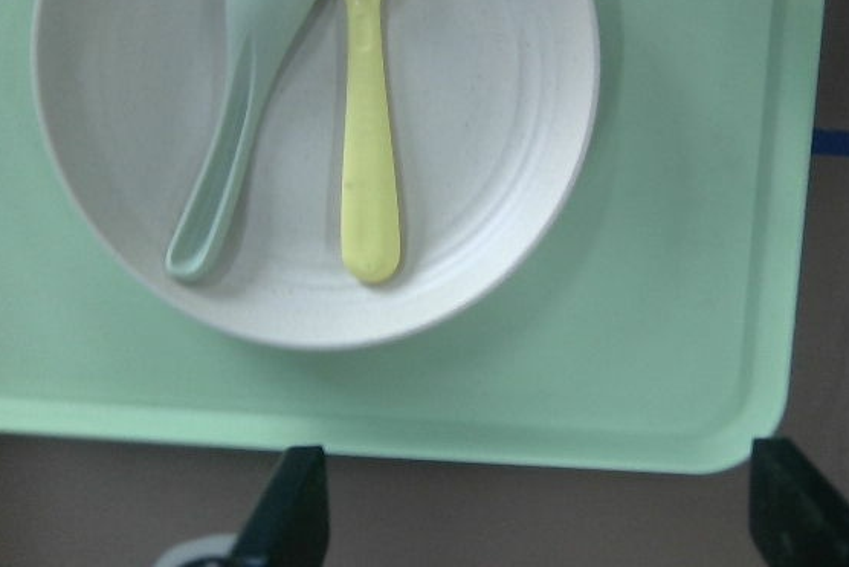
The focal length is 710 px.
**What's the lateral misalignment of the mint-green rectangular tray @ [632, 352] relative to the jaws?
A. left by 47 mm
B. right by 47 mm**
B. right by 47 mm

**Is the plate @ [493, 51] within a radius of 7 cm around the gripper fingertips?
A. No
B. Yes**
A. No

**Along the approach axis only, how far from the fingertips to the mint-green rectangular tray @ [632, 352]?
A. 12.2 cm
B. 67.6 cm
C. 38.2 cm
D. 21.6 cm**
A. 12.2 cm

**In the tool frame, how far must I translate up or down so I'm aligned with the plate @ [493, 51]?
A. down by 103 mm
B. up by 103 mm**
B. up by 103 mm

